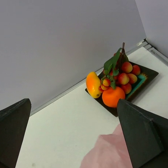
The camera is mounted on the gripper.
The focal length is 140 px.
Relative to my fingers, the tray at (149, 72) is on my right.
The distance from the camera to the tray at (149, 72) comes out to 19.2 in.
